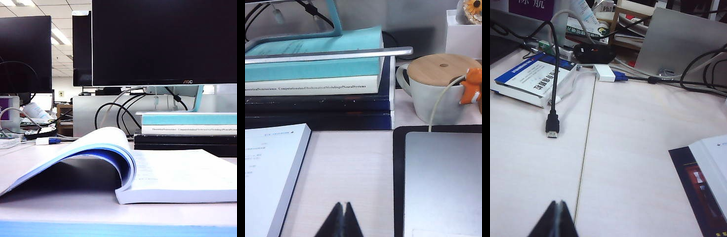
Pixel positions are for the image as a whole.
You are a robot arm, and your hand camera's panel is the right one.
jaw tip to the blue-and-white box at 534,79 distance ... 36 cm
